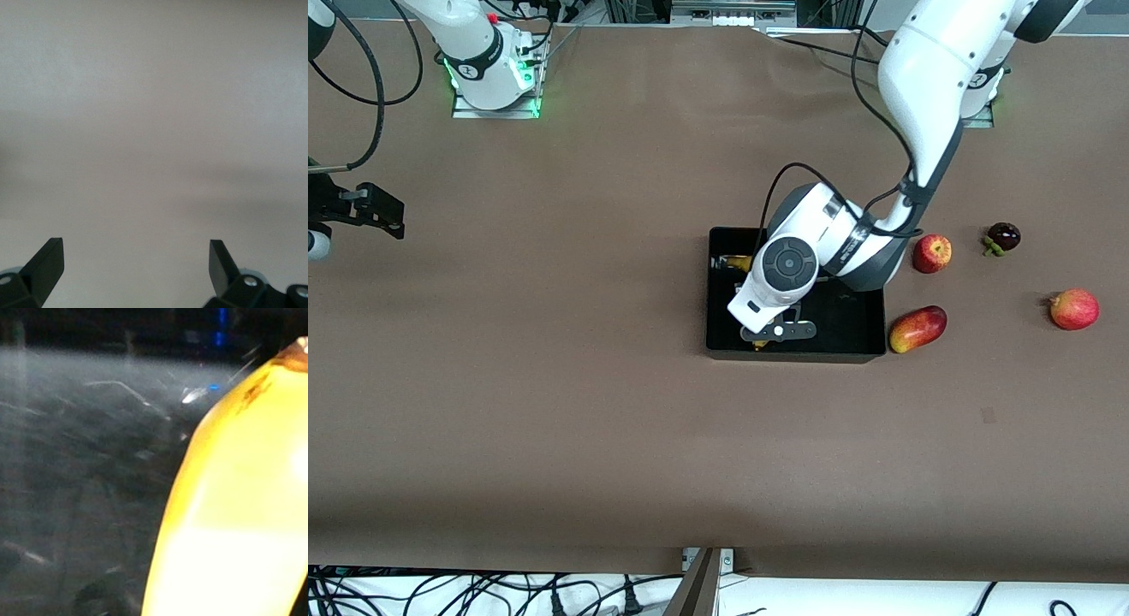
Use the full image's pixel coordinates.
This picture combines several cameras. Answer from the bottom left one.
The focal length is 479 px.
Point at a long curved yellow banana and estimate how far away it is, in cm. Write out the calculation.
Position in the image: (238, 589)
Opposite edges: (153, 559), (293, 602)
Size in pixels = √((293 − 153)² + (602 − 559)²) = 146 px
Real size ≈ 3.3 cm
Depth = focal length × real size / size in pixels = 479 × 3.3 / 146 = 10.8 cm
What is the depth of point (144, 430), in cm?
17.0
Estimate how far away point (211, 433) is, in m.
0.10
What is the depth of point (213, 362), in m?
0.16
